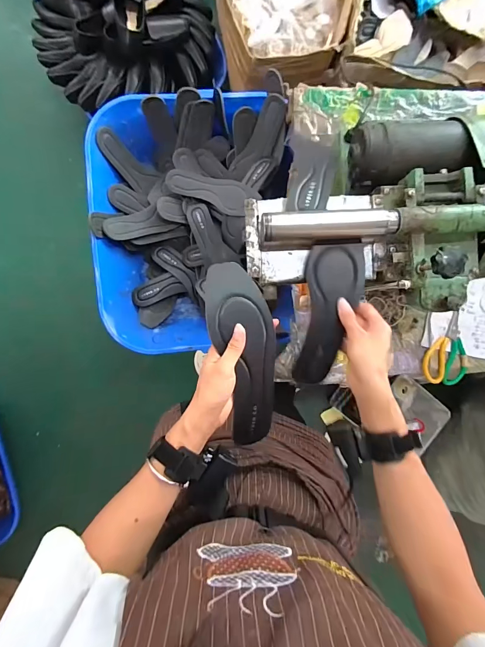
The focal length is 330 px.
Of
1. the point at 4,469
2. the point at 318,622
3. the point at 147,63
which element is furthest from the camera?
the point at 4,469

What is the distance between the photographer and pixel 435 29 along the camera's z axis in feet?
3.541

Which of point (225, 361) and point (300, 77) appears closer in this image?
point (225, 361)

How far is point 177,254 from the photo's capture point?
87.0 centimetres

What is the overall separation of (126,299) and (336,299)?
55.0 centimetres

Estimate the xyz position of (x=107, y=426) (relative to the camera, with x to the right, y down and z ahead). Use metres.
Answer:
(-0.638, 0.486, 1.559)

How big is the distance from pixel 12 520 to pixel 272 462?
1246 mm

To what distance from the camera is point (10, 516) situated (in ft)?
3.927

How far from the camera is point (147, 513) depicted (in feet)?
1.155

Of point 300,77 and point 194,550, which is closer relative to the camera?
point 194,550

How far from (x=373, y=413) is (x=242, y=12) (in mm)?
1138

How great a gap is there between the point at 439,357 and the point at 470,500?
0.711 meters

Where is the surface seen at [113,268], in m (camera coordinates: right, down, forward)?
(-0.307, -0.130, 0.784)

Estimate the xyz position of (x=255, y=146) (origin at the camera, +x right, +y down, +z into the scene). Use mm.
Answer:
(30, -424, 790)

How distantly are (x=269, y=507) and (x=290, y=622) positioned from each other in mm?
203

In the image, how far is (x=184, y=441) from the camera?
1.213ft

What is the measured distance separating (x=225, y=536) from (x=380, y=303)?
0.548 m

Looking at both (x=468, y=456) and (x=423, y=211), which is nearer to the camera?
(x=423, y=211)

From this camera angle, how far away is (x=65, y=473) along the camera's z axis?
1489 mm

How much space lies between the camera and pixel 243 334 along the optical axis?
39.0 centimetres

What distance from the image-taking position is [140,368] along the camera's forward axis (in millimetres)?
1596

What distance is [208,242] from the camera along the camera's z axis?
2.592 ft

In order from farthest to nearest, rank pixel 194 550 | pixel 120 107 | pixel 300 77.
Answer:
pixel 300 77
pixel 120 107
pixel 194 550
